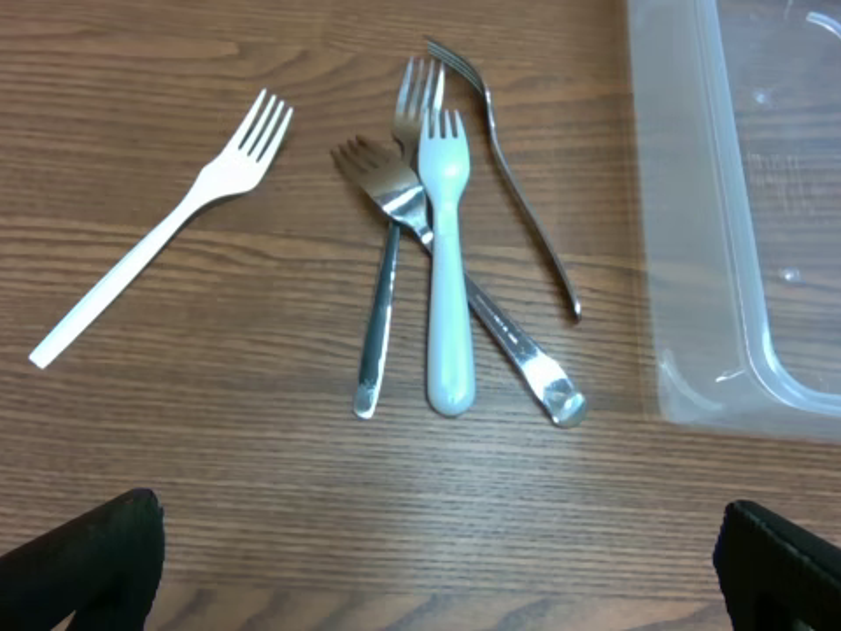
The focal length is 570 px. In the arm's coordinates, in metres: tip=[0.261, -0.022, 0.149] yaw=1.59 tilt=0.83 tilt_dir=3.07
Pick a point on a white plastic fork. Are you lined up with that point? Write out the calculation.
White plastic fork: at (162, 228)
Spot straight below the gripper: (401, 528)
Gap right in the image: about -0.121 m
Gap up in the image: about 0.136 m
Image right, in the arm's axes = (cos(yaw), sin(yaw)) = (cos(1.59), sin(1.59)) = (-0.019, 1.000)
Image up, in the arm's axes = (-sin(yaw), cos(yaw)) = (-1.000, -0.019)
Move = gap right * image right + gap up * image up = -0.121 * (-0.019, 1.000) + 0.136 * (-1.000, -0.019) = (-0.134, -0.124) m
Goal = tip + move = (0.261, -0.022) + (-0.134, -0.124) = (0.127, -0.146) m
Length of the move = sqrt((-0.134)^2 + (-0.124)^2) = 0.183 m
Lined up (within 0.02 m)? 0.183 >= 0.02, so no
